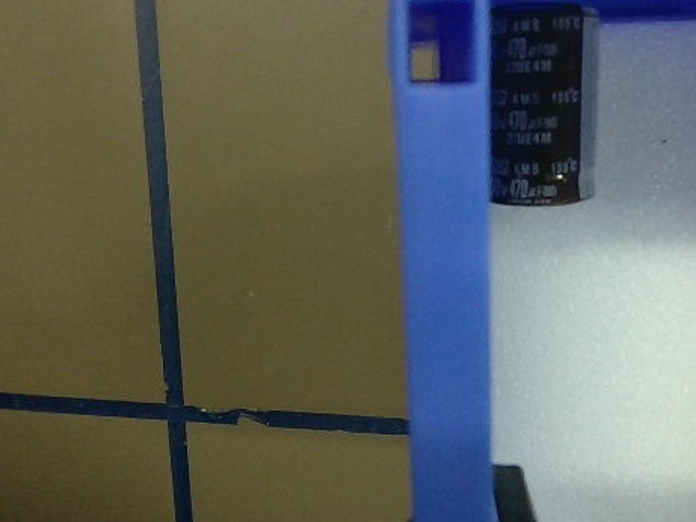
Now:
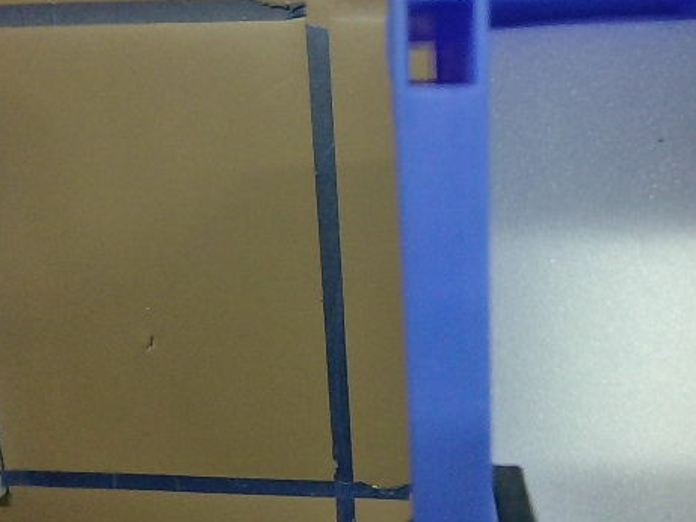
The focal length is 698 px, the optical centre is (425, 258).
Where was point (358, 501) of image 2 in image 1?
[189, 425]
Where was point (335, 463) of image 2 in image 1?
[166, 387]
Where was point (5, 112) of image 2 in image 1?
out of view
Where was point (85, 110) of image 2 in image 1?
out of view
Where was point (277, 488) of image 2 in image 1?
[110, 409]
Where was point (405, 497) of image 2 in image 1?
[233, 422]
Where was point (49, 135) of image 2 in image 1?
out of view
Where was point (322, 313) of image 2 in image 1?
[150, 237]
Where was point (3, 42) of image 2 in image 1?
out of view
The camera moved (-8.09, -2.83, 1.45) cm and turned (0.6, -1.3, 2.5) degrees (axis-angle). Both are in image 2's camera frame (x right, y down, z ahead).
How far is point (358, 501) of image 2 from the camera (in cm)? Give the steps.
Match in image 1: (189, 425)
Lens distortion: small
Without the rotation = (189, 425) rotated by (-0.6, 1.3, -2.5) degrees = (214, 441)
Shift in x = 214 - 358 = -144 px
Pixels from centre = 214 - 425 = -211 px
Depth = (focal length × move right - pixels from centre × move ahead) / shift = (698 × (-8.09) - (-211) × 1.45) / (-144) = (-5646.82 - (-305.95)) / (-144) = -5340.87 / (-144) = 37.1 cm
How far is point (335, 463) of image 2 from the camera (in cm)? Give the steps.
Match in image 1: (166, 387)
Lens distortion: small
Without the rotation = (166, 387) rotated by (-0.6, 1.3, -2.5) degrees = (189, 404)
Shift in x = 189 - 335 = -146 px
Pixels from centre = 189 - 425 = -236 px
Depth = (focal length × move right - pixels from centre × move ahead) / shift = (698 × (-8.09) - (-236) × 1.45) / (-146) = (-5646.82 - (-342.2)) / (-146) = -5304.62 / (-146) = 36.3 cm
